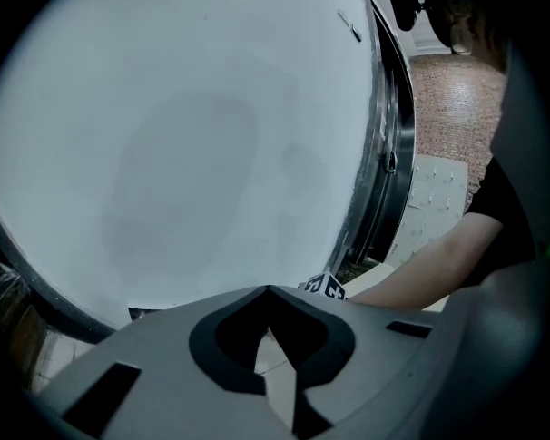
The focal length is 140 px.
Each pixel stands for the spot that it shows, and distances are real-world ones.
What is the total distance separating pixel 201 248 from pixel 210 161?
0.505ft

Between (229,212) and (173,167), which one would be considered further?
(229,212)

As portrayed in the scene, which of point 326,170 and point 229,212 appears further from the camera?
point 326,170

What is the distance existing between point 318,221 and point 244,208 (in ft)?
0.75

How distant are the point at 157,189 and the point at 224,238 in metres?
0.14

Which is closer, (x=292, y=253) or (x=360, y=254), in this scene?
(x=292, y=253)

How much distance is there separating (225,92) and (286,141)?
0.15m

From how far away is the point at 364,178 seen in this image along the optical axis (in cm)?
45.3

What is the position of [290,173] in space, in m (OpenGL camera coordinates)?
(0.035, 0.101, -0.287)

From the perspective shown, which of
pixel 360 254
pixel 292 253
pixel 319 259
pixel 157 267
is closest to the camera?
pixel 157 267

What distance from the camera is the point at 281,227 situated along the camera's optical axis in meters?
0.32

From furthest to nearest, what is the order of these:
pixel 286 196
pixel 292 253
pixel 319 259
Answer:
pixel 319 259, pixel 292 253, pixel 286 196

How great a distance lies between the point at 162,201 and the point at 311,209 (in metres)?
0.33

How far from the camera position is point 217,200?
221mm

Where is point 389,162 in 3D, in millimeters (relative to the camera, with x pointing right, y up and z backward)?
(1015, 485, -949)

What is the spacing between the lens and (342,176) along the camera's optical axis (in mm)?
395

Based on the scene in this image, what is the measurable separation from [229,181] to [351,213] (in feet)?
1.47

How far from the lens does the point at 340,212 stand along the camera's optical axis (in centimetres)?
44.6

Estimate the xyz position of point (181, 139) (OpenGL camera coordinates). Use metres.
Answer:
(-0.139, 0.120, -0.160)

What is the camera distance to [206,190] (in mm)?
206

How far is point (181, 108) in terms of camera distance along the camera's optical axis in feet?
0.47

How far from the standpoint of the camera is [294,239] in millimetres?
358

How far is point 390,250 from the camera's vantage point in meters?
1.46
